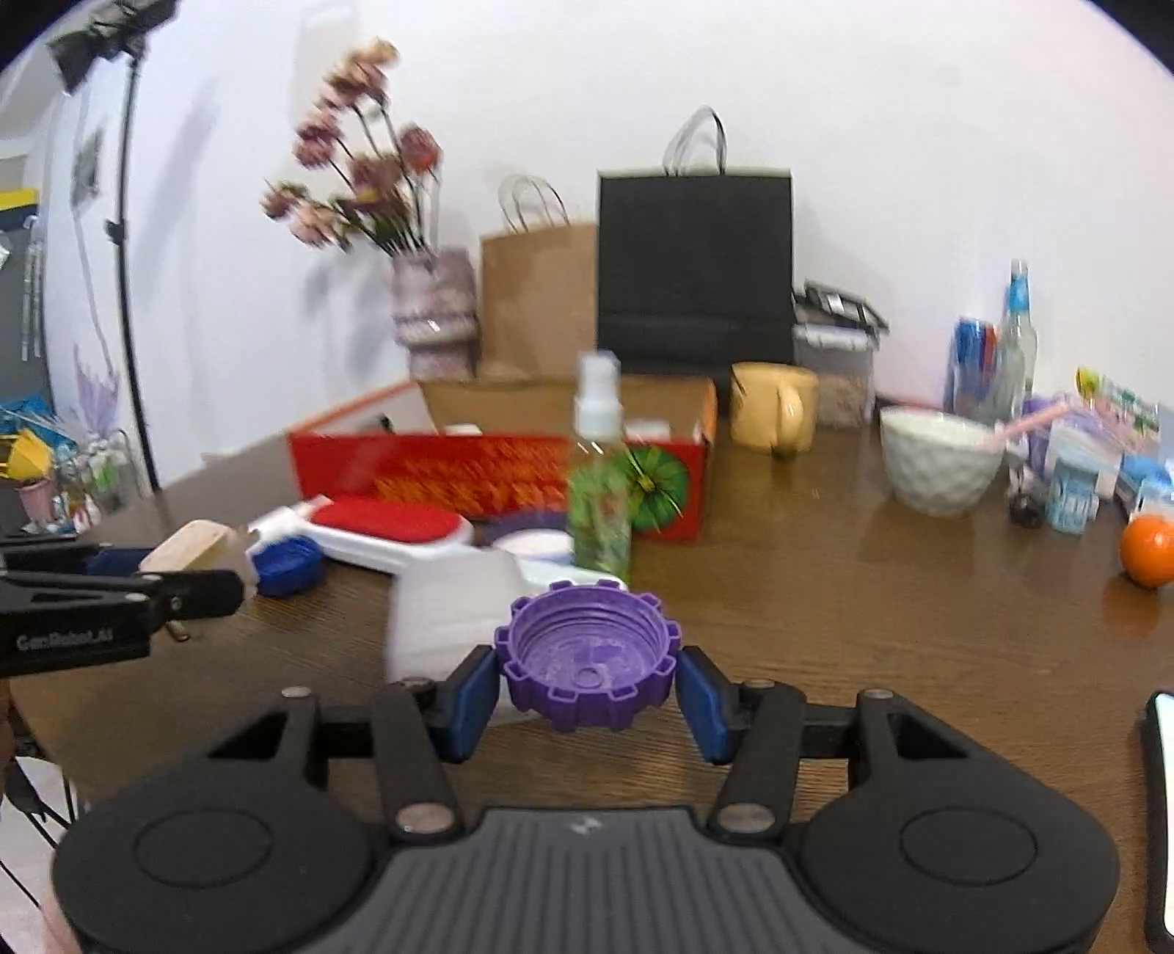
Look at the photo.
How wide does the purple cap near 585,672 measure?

4.7 centimetres.

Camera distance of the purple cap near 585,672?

14.3 centimetres.

